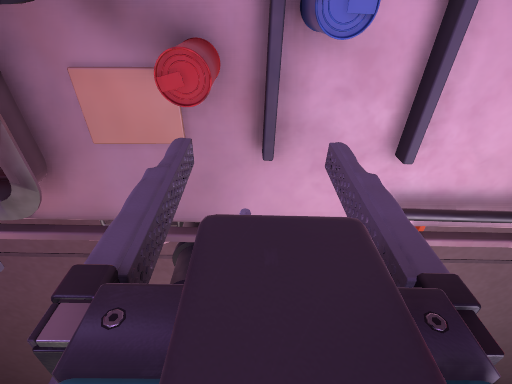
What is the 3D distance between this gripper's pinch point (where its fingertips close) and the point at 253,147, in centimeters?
23.2

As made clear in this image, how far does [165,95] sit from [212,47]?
0.312 ft

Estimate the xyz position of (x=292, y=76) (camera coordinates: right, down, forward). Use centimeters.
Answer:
(4.6, -14.4, 34.2)

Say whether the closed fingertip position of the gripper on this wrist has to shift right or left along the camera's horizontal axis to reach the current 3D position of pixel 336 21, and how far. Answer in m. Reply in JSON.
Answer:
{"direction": "right", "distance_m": 0.067}

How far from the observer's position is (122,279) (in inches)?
3.11

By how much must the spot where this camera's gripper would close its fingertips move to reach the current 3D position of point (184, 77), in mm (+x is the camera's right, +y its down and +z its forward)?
(-71, -85, 93)

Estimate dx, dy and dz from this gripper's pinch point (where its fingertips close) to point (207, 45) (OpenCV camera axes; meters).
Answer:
(-0.056, -0.138, 0.136)

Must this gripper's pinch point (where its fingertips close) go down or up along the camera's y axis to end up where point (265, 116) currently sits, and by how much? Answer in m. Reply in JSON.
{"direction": "up", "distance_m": 0.070}

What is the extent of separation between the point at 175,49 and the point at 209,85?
0.04 m

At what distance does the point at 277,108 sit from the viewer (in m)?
0.36

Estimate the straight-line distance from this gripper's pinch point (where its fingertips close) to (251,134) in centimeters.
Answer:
22.4

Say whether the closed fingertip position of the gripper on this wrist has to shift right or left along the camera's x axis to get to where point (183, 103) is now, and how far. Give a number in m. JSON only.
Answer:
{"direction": "left", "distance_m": 0.075}

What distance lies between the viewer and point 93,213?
0.46 metres

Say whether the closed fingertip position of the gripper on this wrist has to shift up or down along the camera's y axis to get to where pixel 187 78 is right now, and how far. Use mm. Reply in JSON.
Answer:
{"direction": "up", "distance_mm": 84}

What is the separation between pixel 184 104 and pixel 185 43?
6.0 cm

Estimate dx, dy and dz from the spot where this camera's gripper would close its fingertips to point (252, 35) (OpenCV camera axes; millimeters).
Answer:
(-7, -157, 149)

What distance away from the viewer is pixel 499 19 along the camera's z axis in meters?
0.31

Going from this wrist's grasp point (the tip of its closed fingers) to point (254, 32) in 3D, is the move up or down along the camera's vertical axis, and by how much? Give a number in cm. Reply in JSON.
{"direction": "up", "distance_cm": 15.9}

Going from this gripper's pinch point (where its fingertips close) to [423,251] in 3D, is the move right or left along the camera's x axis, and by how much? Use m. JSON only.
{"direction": "right", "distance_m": 0.052}

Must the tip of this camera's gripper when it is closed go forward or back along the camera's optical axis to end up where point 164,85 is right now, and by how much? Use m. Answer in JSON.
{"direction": "forward", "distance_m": 0.095}
